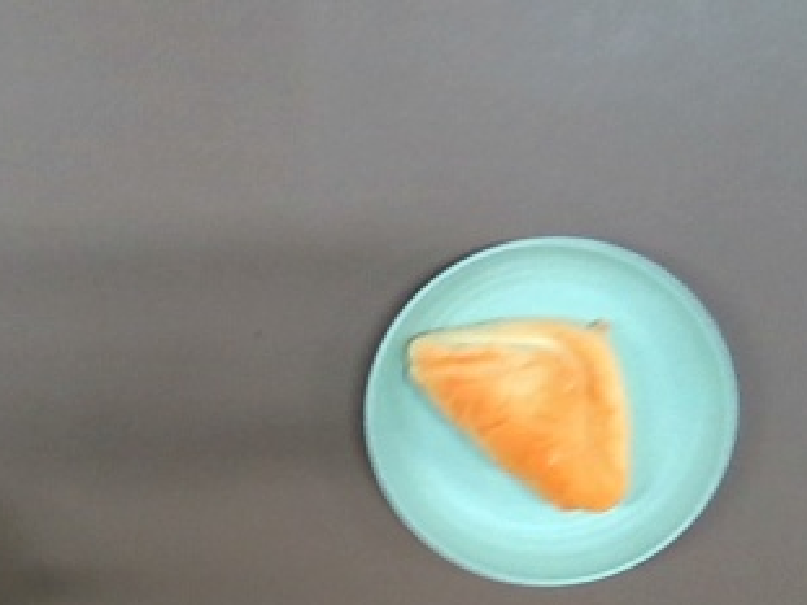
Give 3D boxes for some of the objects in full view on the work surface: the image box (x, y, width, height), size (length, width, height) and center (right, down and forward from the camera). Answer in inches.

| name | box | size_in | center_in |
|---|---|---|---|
| light green plate | [363, 236, 377, 351] | [7.8, 7.7, 0.7] | [3.2, 2.5, 22.2] |

